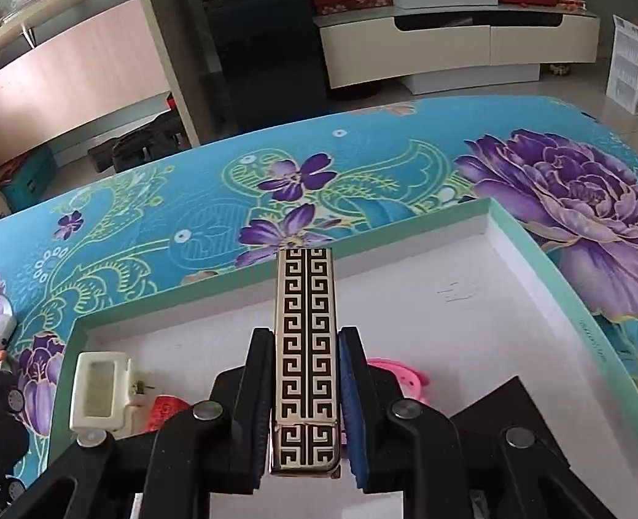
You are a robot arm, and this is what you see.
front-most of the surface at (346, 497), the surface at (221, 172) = the surface at (346, 497)
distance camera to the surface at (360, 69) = 117.9 centimeters
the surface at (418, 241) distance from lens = 23.4 centimeters
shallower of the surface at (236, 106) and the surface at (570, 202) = the surface at (570, 202)
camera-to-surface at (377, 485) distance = 6.8 centimeters
